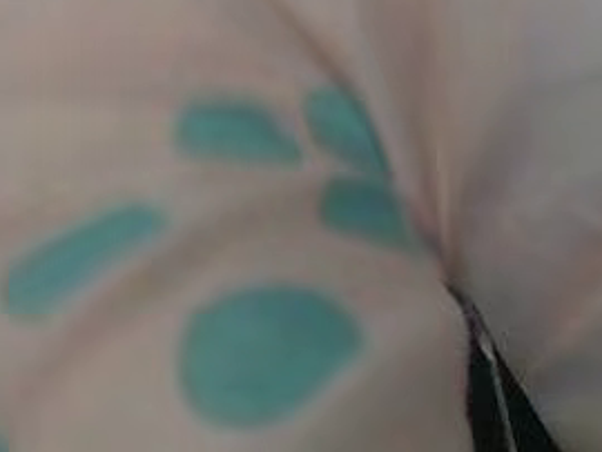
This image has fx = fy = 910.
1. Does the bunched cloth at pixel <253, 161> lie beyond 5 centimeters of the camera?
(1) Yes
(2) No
(1)
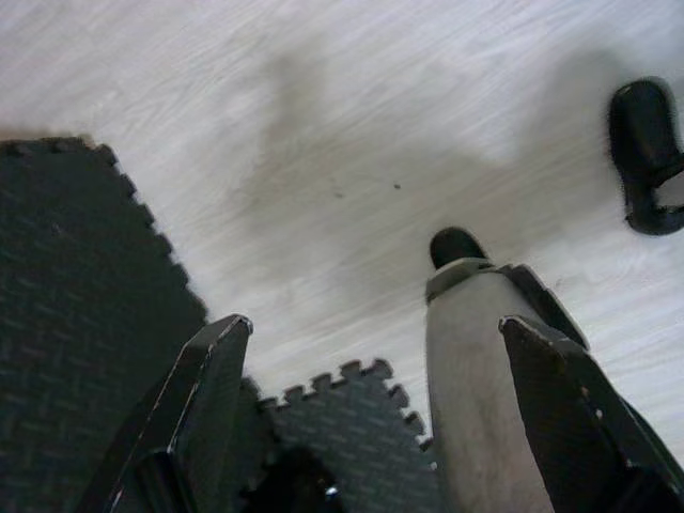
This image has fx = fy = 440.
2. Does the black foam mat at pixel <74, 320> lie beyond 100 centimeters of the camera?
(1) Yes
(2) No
(2)
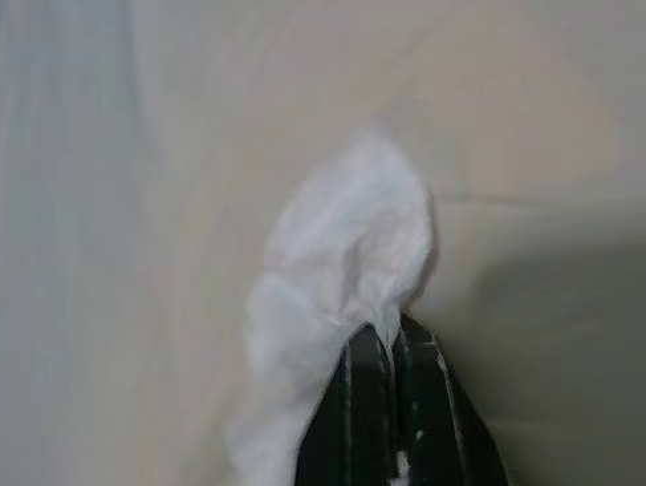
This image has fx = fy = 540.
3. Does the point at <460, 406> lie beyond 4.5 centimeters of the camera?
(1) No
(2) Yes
(2)
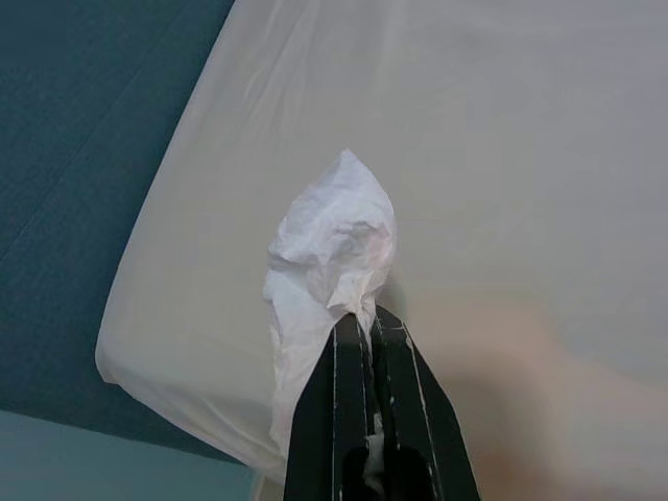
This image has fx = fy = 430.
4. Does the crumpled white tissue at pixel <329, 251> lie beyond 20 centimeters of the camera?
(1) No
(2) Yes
(1)
